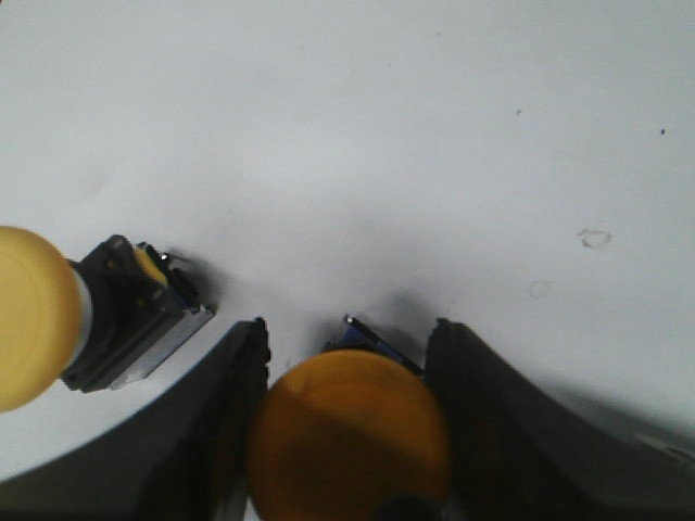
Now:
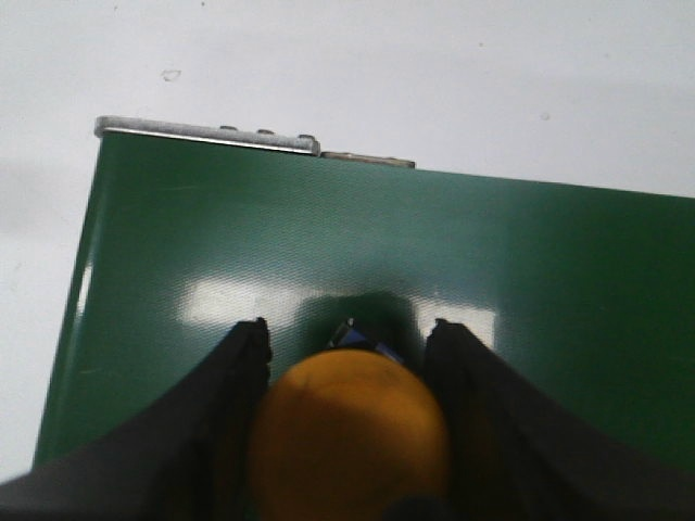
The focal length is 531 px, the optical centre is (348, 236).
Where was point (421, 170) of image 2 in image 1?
out of view
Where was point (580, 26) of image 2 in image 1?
out of view
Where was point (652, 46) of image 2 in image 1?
out of view
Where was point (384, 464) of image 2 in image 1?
moved
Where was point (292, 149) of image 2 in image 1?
out of view
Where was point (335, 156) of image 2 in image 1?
out of view
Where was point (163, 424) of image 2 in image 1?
on the gripper
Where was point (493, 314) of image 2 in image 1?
out of view
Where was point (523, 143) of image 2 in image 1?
out of view
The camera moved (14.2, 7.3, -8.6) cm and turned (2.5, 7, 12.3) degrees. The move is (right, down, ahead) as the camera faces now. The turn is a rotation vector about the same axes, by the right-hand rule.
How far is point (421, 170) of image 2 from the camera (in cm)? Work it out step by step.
In image 1: out of view, so can't triangulate
Depth ≈ 17.9 cm
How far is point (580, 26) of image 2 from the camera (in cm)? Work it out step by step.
In image 1: out of view, so can't triangulate
Depth ≈ 25.8 cm
